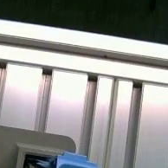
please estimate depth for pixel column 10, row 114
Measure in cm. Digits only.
28.2
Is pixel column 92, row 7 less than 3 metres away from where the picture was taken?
Yep.
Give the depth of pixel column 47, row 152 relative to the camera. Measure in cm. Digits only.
26.1
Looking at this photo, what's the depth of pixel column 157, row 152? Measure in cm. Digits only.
30.4
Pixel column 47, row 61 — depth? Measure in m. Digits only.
0.297
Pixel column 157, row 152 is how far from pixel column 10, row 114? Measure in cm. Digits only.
13.1
